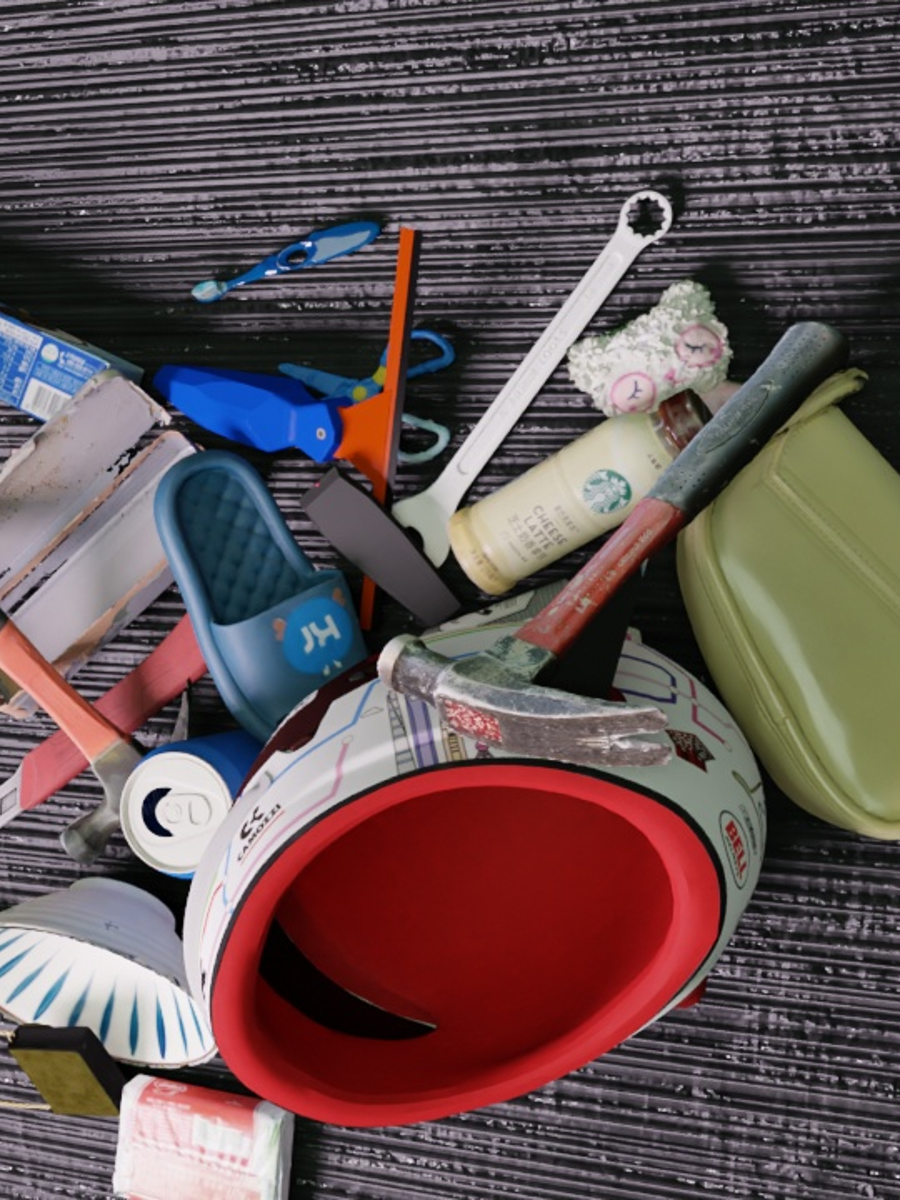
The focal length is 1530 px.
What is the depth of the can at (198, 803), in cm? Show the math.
Opposite edges: (240, 730), (159, 872)
Physical size across the line of sight ≈ 9.9 cm
Size in pixels = √((240 - 159)² + (872 - 730)²) = 163 px
Depth = focal length × physical size / size in pixels = 1530 × 9.9 / 163 = 92.9 cm
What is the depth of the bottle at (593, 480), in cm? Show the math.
Opposite edges: (459, 566), (709, 413)
Physical size across the line of sight ≈ 17.0 cm
Size in pixels = √((709 - 459)² + (566 - 413)²) = 293 px
Depth = focal length × physical size / size in pixels = 1530 × 17.0 / 293 = 88.8 cm
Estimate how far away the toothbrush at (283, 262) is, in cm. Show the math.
Opposite edges: (191, 292), (380, 224)
Physical size across the line of sight ≈ 13.0 cm
Size in pixels = √((380 - 191)² + (292 - 224)²) = 201 px
Depth = focal length × physical size / size in pixels = 1530 × 13.0 / 201 = 99.0 cm
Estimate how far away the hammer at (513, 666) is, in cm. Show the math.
Opposite edges: (394, 691), (843, 337)
Physical size across the line of sight ≈ 28.7 cm
Size in pixels = √((843 - 394)² + (691 - 337)²) = 572 px
Depth = focal length × physical size / size in pixels = 1530 × 28.7 / 572 = 76.8 cm
